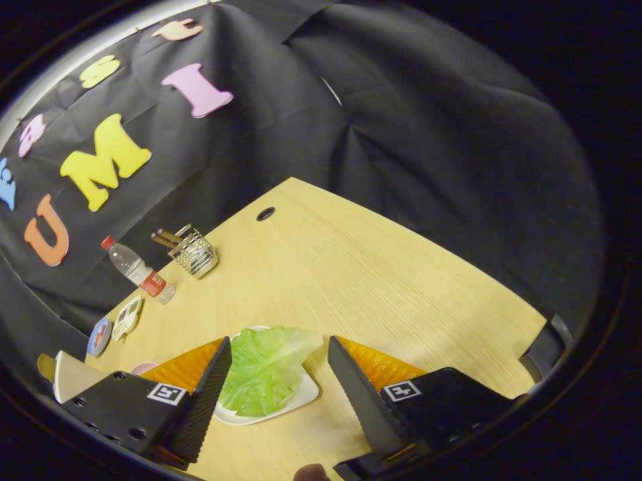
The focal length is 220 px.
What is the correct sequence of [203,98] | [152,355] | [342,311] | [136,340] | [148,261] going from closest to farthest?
[342,311], [152,355], [136,340], [203,98], [148,261]

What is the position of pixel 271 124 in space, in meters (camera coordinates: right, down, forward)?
(-0.164, -0.494, 0.670)

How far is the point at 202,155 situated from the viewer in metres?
0.62

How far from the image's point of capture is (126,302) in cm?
49.9

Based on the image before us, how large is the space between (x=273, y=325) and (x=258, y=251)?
203 mm

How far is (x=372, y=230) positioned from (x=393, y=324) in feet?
0.58

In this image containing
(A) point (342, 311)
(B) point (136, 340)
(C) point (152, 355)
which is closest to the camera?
(A) point (342, 311)

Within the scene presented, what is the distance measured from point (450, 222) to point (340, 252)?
0.55m

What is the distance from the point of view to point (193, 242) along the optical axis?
1.345 feet

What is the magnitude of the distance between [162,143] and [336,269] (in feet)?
2.43

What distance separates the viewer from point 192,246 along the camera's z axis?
16.18 inches

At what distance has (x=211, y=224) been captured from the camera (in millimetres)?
740

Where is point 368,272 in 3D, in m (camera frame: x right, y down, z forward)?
(0.061, 0.046, 0.267)

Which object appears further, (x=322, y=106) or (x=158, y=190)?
(x=322, y=106)

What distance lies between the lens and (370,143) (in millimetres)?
719

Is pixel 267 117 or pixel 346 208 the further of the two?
pixel 267 117

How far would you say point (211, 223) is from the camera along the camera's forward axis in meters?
0.74

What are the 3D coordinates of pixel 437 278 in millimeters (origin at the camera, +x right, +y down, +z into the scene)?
(136, 47, 217)

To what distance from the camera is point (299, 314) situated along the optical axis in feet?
0.83

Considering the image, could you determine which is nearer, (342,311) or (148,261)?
(342,311)

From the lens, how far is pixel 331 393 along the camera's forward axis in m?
0.15

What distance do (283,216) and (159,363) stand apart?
1.500ft

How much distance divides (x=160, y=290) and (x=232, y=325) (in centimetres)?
27.5
